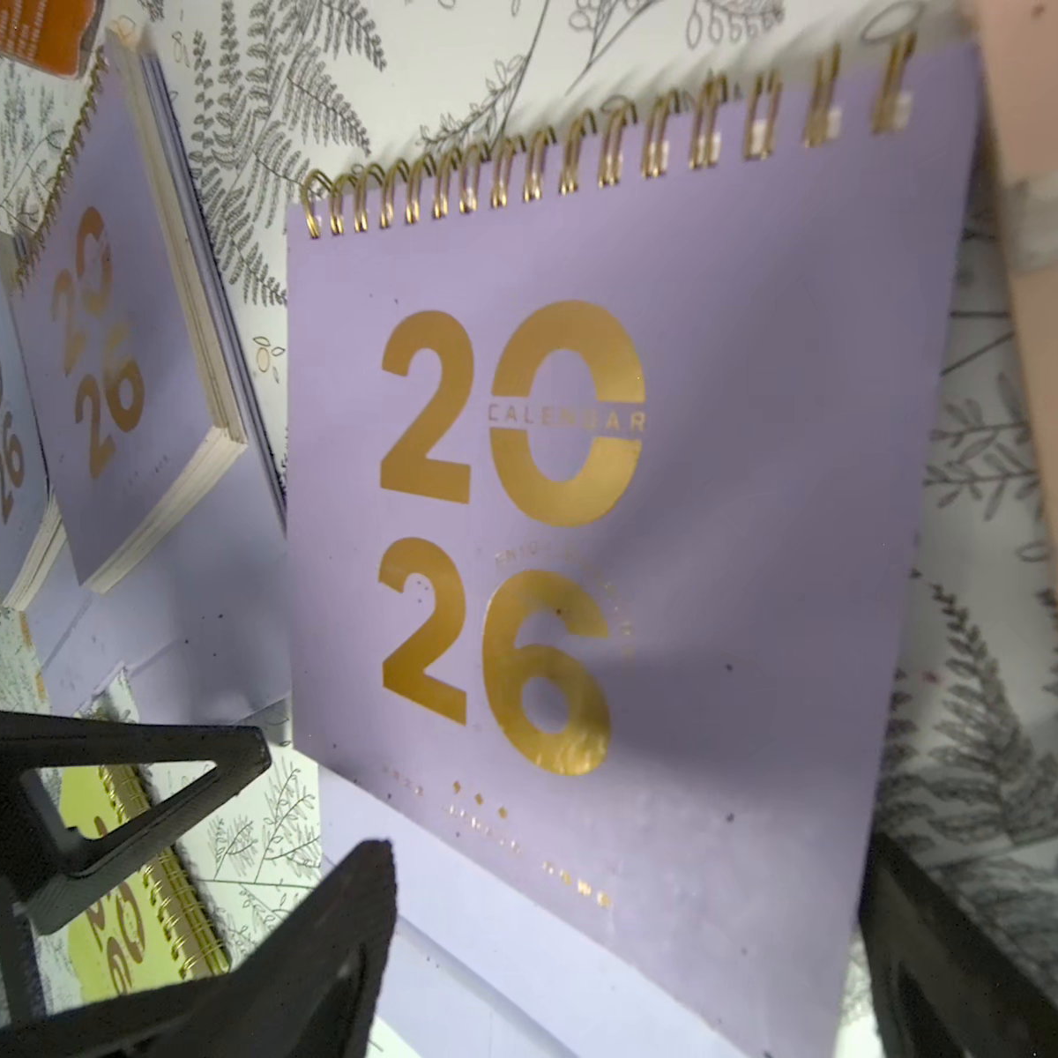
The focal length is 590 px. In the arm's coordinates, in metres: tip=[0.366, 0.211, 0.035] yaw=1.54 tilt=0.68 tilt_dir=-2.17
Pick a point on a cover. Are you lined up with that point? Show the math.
Cover: pixel (630, 511)
Going straight down, the gripper lands at: (676, 815)
Gap right in the image ≈ -0.010 m
Gap up in the image ≈ 0.053 m
Image right, in the arm's axes = (cos(yaw), sin(yaw)) = (cos(1.54), sin(1.54)) = (0.031, 1.000)
Image up, in the arm's axes = (-sin(yaw), cos(yaw)) = (-1.000, 0.031)
Move = gap right × image right + gap up × image up = -0.010 × (0.031, 1.000) + 0.053 × (-1.000, 0.031) = (-0.053, -0.008) m
Target = tip + move = (0.366, 0.211) + (-0.053, -0.008) = (0.313, 0.203) m
Length of the move = √((-0.053)² + (-0.008)²) = 0.054 m
Lined up (within 0.02 m)? 0.054 ≥ 0.02, so no
